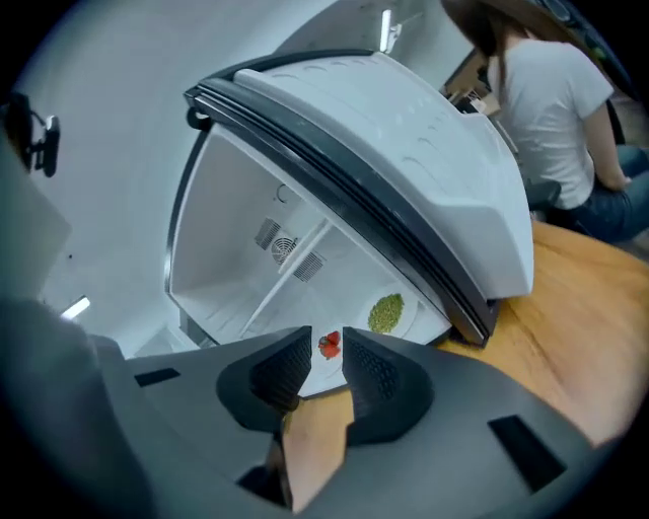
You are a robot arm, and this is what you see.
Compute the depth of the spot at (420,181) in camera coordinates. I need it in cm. 10.0 cm
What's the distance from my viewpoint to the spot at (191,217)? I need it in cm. 20.4 cm
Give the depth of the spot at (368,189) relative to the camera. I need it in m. 0.098 m
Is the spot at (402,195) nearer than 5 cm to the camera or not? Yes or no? no
